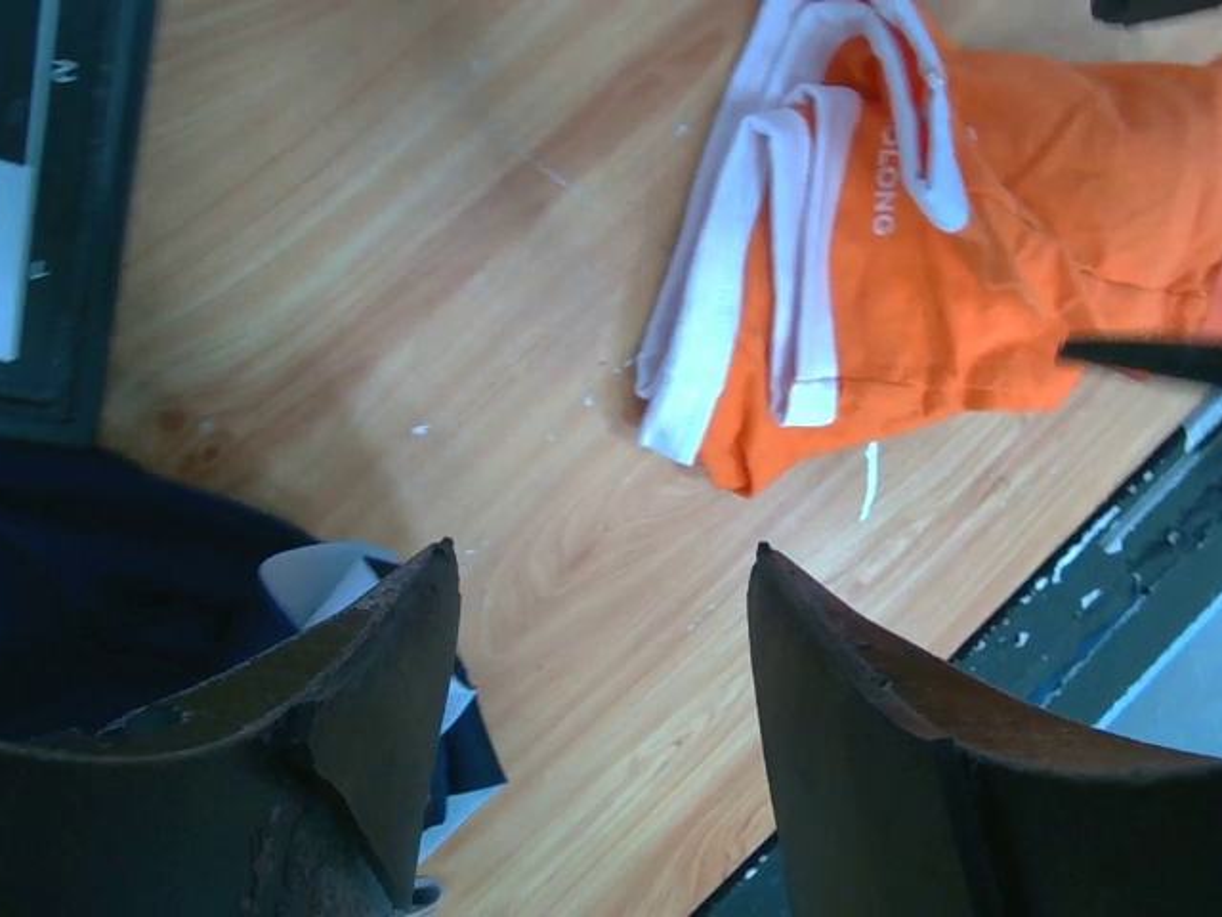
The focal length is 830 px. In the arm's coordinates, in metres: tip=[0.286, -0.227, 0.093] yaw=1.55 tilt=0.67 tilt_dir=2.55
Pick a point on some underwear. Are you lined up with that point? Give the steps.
Underwear: pixel (963, 205)
Going straight down, the gripper lands at: (476, 432)
Error right in the picture ≈ 0.097 m
Error up in the picture ≈ 0.062 m
Picture right, in the arm's axes = (cos(yaw), sin(yaw)) = (cos(1.55), sin(1.55)) = (0.021, 1.000)
Picture up, in the arm's axes = (-sin(yaw), cos(yaw)) = (-1.000, 0.021)
Move = error right × picture right + error up × picture up = 0.097 × (0.021, 1.000) + 0.062 × (-1.000, 0.021) = (-0.060, 0.098) m
New position = tip + move = (0.286, -0.227) + (-0.060, 0.098) = (0.226, -0.129) m
Length of the move = √((-0.060)² + 0.098²) = 0.115 m
Lined up (within 0.02 m)? 0.115 ≥ 0.02, so no
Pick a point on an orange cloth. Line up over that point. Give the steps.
Orange cloth: pixel (1121, 161)
Going straight down, the gripper lands at: (476, 432)
Error right in the picture ≈ 0.173 m
Error up in the picture ≈ 0.074 m
Picture right, in the arm's axes = (cos(yaw), sin(yaw)) = (cos(1.55), sin(1.55)) = (0.021, 1.000)
Picture up, in the arm's axes = (-sin(yaw), cos(yaw)) = (-1.000, 0.021)
Move = error right × picture right + error up × picture up = 0.173 × (0.021, 1.000) + 0.074 × (-1.000, 0.021) = (-0.070, 0.175) m
New position = tip + move = (0.286, -0.227) + (-0.070, 0.175) = (0.216, -0.052) m
Length of the move = √((-0.070)² + 0.175²) = 0.188 m
Lined up before the move (within 0.02 m)? 0.188 ≥ 0.02, so no
